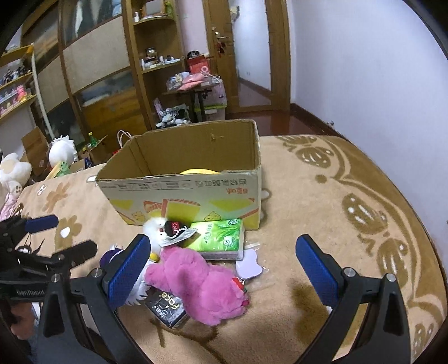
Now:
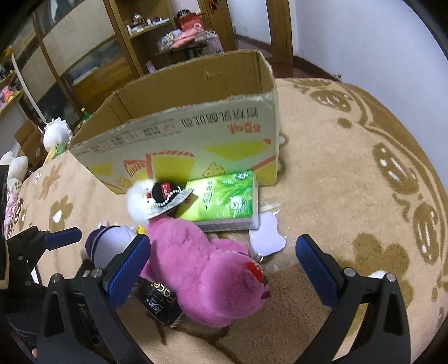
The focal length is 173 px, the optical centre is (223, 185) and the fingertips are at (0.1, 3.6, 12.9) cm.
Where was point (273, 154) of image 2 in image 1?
[256, 208]
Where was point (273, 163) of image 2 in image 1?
[256, 214]
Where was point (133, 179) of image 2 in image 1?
[148, 215]
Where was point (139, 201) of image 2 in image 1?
[153, 233]
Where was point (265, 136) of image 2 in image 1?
[250, 196]
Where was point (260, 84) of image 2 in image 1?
[253, 150]
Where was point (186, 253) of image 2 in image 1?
[192, 270]
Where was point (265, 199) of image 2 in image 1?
[249, 240]
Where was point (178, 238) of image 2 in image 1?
[188, 259]
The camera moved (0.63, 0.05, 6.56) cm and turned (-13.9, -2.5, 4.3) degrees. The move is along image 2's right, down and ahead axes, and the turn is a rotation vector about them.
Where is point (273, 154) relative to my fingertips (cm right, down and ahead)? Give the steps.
In image 1: (256, 208)
Lens distortion: small
Corrected for the turn = (256, 208) rotated by (13.9, 2.5, -4.3) degrees = (264, 163)
Parallax in x = 264 - 273 = -9 px, too small to triangulate
Depth: about 14.6 cm
Right of the camera: about 4.4 cm
Down from the camera: about -2.7 cm
Offset = (right, down, depth) - fingertips = (4.4, -2.7, 14.6) - (0.1, 3.6, 12.9) = (4.3, -6.3, 1.7) cm
Is that point where the fingertips would close? no
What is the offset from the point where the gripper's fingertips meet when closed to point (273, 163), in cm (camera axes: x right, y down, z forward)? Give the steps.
In image 1: (256, 214)
Lens distortion: small
Corrected for the turn = (256, 214) rotated by (13.9, 2.5, -4.3) degrees = (264, 169)
Parallax in x = 264 - 273 = -9 px, too small to triangulate
Depth: about 15.6 cm
Right of the camera: about 4.7 cm
Down from the camera: about -2.1 cm
Offset = (right, down, depth) - fingertips = (4.7, -2.1, 15.6) - (0.1, 3.6, 12.9) = (4.6, -5.7, 2.7) cm
Is that point where the fingertips would close? no
